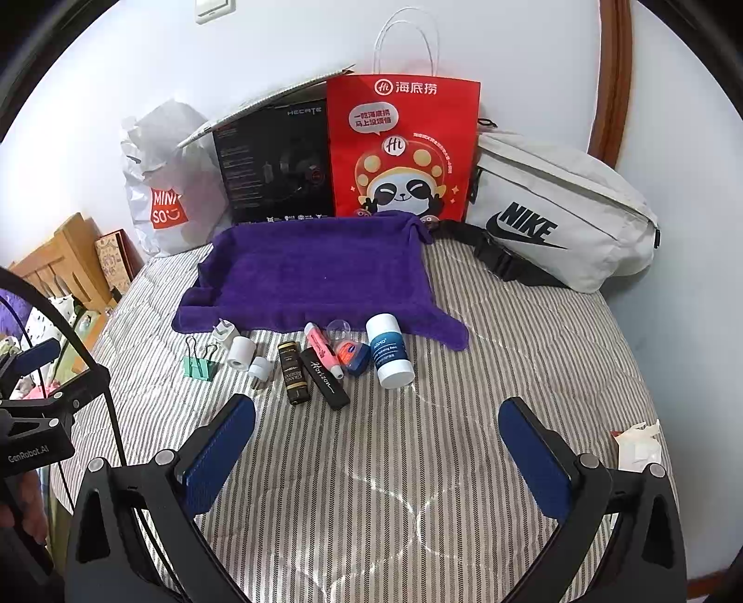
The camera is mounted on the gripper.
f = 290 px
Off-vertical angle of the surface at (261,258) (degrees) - 88 degrees
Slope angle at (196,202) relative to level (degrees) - 77 degrees
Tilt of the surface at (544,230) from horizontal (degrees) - 83 degrees
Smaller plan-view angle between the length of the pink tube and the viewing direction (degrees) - 29 degrees
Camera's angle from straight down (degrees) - 46 degrees
